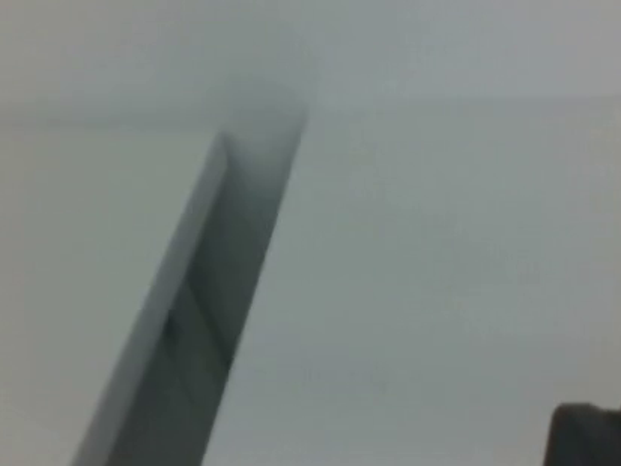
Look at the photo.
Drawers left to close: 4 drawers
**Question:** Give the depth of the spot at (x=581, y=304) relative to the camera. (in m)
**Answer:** I'd estimate 0.449 m.

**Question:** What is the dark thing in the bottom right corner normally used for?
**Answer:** It is probably part of the gripper, which is normally used for grasping things.

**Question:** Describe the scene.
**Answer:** Two pale, flat surfaces fill most of the view, with a slanted grey gap or recess between them. A pale wall-like area runs across the top, and a dark object pokes in at the bottom right corner. The picture is blurry and nearly colourless.

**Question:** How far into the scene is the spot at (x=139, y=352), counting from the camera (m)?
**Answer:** It's about 0.494 m away.

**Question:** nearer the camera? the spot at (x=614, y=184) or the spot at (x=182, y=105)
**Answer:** Closer: the spot at (x=614, y=184)

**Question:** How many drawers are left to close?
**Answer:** There are 4 drawers left to close.

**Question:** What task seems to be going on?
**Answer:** Unclear; perhaps approaching a gap between white panels.

